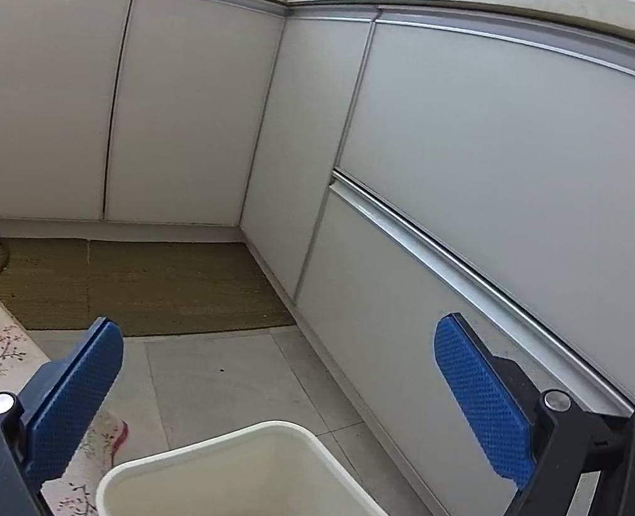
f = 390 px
Input: Find the distance between the white bin at 350,484 and the camera. (Unit: inches)
Output: 13.0 inches
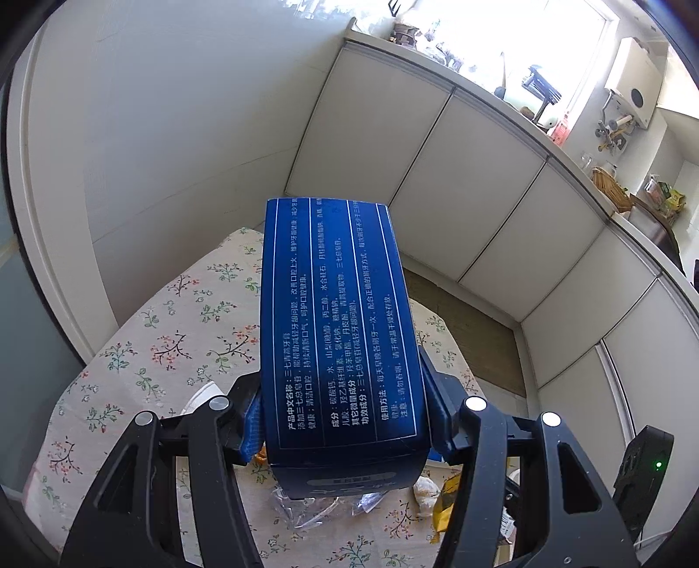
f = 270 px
Input: Find the distance between the dark blue toothpaste box at 337,315 and the camera. (Unit: inches)
Output: 3.9 inches
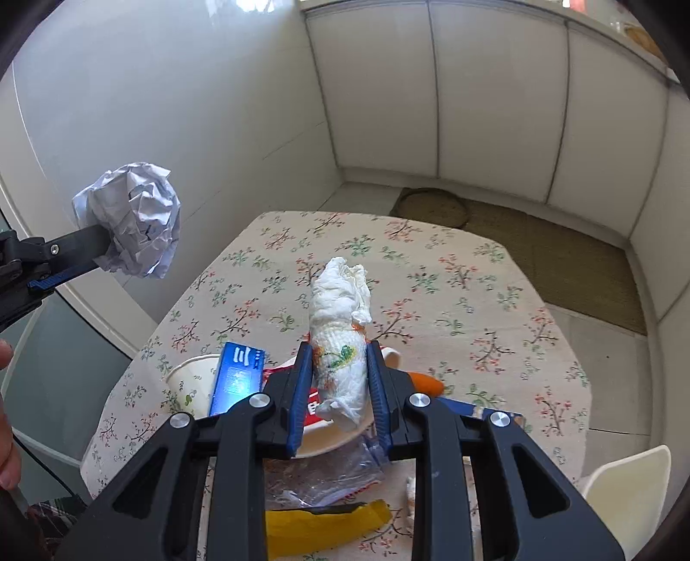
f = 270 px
Input: Find the distance between the brown mat at 561,259 and the camera. (Unit: inches)
Output: 24.2 inches
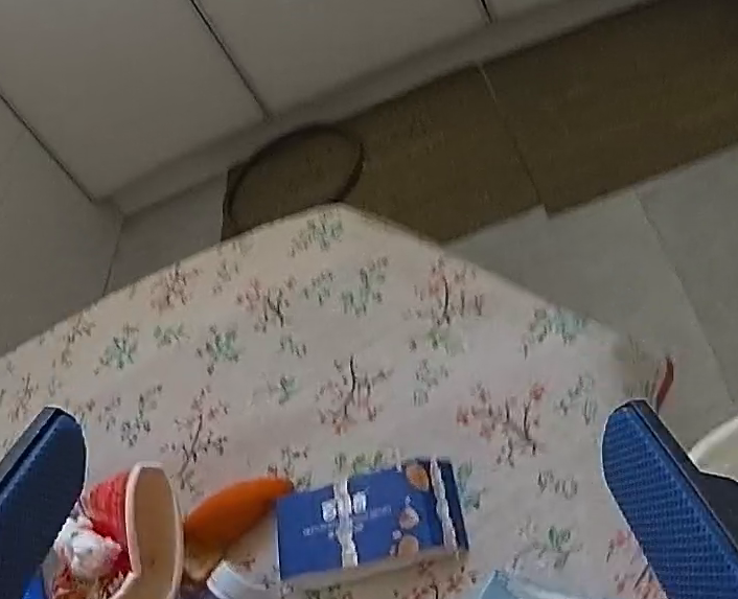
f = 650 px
Input: Find the distance between the blue snack pack at 374,523 and the camera. (Unit: inches)
Output: 13.3 inches
